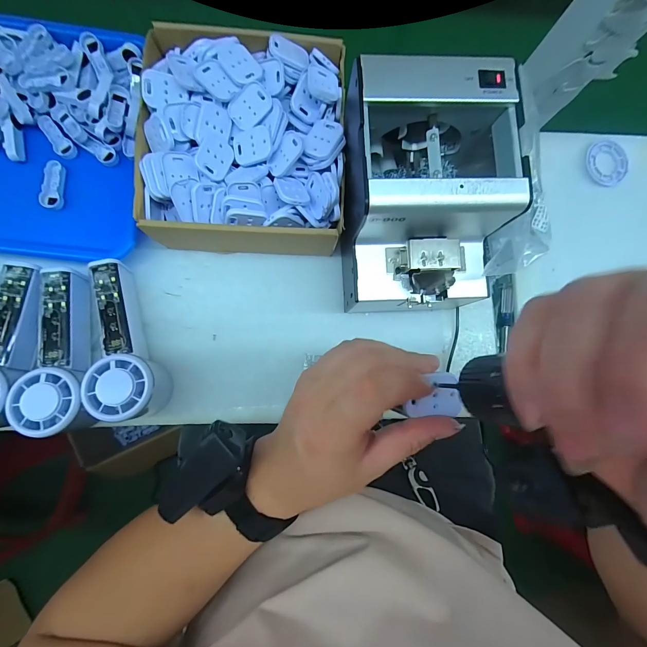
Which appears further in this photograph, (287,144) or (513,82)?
(287,144)

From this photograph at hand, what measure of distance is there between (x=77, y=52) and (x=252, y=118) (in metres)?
0.221

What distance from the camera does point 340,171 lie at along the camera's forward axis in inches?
11.61

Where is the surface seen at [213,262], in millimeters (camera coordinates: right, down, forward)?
(-119, -66, 354)

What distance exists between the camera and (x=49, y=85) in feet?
1.102

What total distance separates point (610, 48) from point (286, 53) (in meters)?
0.267

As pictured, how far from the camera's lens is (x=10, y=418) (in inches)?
10.67

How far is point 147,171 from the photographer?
29.1 cm

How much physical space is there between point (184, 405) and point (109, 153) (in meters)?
0.285

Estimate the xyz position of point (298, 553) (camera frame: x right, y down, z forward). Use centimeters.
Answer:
(-2.2, 20.2, 28.7)

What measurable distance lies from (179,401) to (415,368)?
0.254 metres

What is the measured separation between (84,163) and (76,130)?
0.031m

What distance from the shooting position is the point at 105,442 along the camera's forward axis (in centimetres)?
93.4

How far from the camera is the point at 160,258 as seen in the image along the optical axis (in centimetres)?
35.1

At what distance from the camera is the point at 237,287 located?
0.355 metres

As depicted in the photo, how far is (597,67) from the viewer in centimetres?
27.0

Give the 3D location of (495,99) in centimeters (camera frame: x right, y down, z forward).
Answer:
(13.1, -17.1, 24.9)

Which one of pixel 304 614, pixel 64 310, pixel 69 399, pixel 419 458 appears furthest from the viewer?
pixel 419 458

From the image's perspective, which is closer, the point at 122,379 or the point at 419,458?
the point at 122,379

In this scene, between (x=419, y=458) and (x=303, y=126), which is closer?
(x=303, y=126)

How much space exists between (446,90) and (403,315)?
205 mm

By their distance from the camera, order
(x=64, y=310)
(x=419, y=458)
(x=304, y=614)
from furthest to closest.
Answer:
(x=419, y=458) > (x=64, y=310) > (x=304, y=614)

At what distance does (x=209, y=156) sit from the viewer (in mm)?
295
